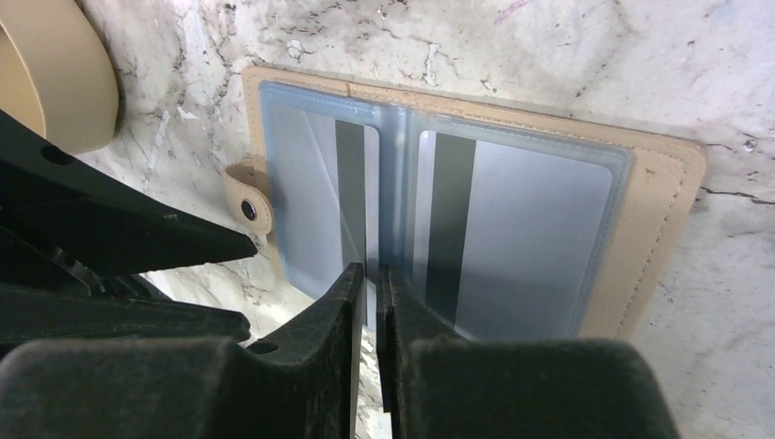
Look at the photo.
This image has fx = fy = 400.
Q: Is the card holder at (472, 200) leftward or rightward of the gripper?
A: right
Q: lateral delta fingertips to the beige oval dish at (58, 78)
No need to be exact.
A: left 0.17 metres
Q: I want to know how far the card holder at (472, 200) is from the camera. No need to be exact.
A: 0.12 metres
